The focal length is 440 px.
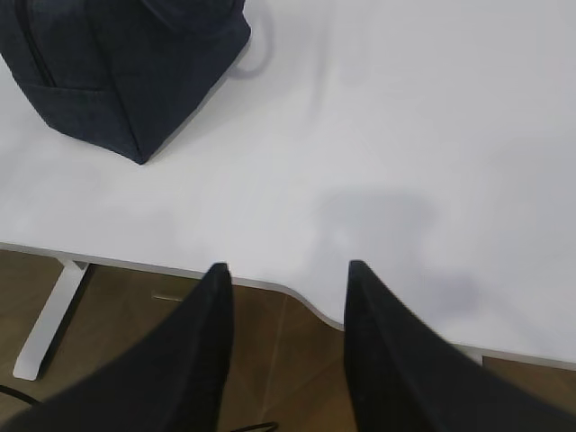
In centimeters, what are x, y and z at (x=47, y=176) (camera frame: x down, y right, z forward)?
(-2.2, -23.6, 43.3)

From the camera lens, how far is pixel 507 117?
1.476 ft

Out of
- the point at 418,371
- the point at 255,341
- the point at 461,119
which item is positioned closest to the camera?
the point at 418,371

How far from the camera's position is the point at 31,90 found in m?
0.409

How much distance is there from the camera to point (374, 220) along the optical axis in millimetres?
393

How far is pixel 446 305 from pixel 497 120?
210 millimetres

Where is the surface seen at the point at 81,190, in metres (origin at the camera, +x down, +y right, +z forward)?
(-0.009, -0.198, 0.423)

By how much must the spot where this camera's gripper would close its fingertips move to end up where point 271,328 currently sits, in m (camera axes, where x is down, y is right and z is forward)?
(0.330, -0.050, 1.100)

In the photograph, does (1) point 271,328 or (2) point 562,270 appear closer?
(2) point 562,270

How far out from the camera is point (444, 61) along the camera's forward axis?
50.0 centimetres

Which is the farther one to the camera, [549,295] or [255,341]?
[255,341]

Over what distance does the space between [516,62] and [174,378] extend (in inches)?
20.96

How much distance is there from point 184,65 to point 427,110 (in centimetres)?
24.7

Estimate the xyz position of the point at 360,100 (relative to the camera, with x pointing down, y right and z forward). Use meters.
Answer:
(-0.106, 0.076, 0.474)

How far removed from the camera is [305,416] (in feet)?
3.624

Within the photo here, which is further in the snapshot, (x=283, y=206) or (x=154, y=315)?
(x=154, y=315)

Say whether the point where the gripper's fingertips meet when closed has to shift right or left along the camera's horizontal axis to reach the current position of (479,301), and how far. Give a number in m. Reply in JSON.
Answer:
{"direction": "right", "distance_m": 0.149}

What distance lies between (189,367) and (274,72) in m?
0.464

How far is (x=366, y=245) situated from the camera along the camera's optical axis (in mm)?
380

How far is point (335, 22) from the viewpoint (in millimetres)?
551

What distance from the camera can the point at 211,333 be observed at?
9.4 cm

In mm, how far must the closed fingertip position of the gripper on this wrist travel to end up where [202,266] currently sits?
268

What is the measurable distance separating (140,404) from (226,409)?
118.1cm

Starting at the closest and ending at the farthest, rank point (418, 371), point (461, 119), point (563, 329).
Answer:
point (418, 371), point (563, 329), point (461, 119)

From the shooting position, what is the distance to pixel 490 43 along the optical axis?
51.2 cm

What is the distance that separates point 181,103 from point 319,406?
0.931m

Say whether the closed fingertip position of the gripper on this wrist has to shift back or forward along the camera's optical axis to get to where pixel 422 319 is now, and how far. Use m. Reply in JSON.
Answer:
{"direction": "forward", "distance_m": 0.222}
